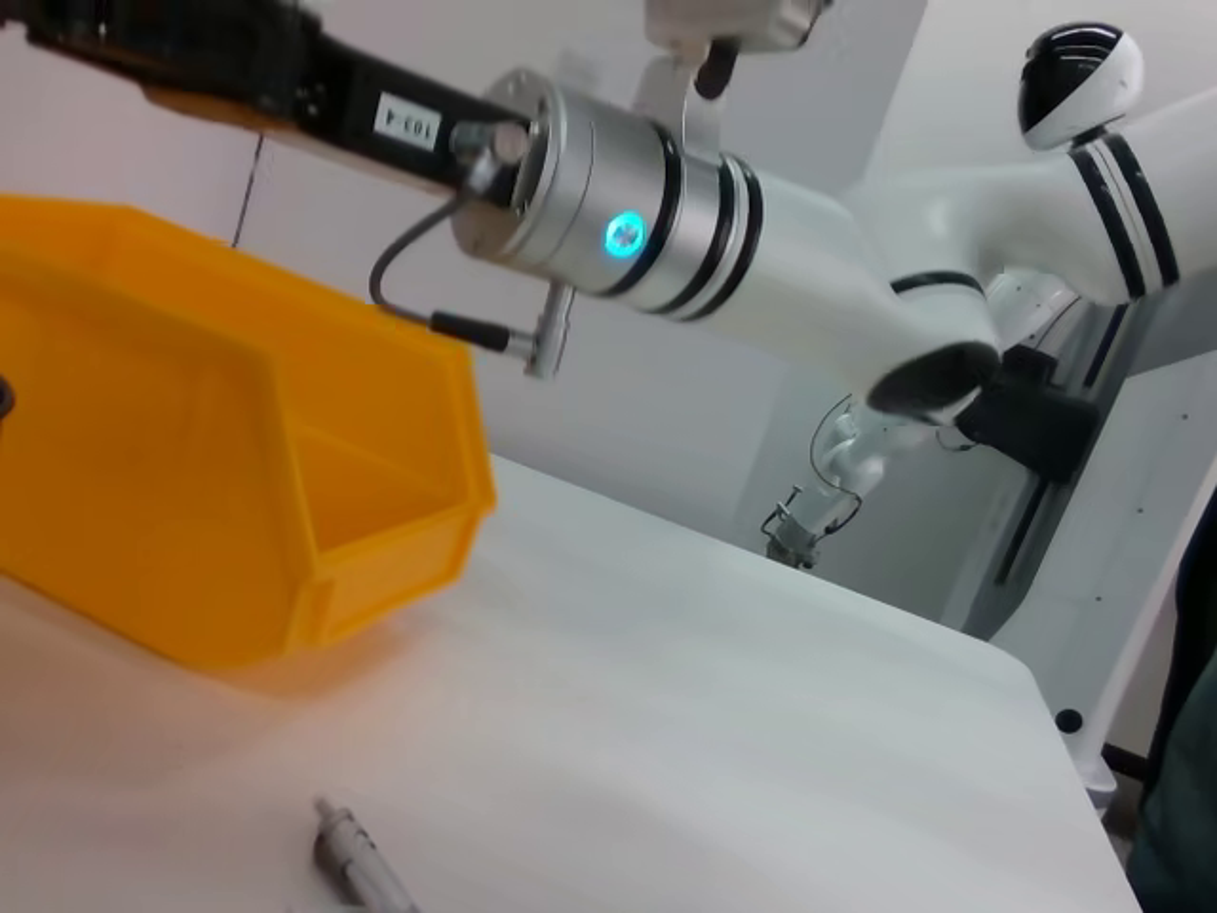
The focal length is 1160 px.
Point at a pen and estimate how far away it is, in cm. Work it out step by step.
Position in the image: (364, 862)
Endpoints: (329, 882), (378, 848)
Size in pixels = sqrt((378 - 329)^2 + (882 - 848)^2) = 60 px
Actual size ≈ 1.6 cm
Distance = focal length * actual size / size in pixels = 1160 * 1.6 / 60 = 30.9 cm
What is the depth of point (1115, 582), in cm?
186.9
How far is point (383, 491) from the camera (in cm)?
49.1
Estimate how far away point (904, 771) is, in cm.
51.6
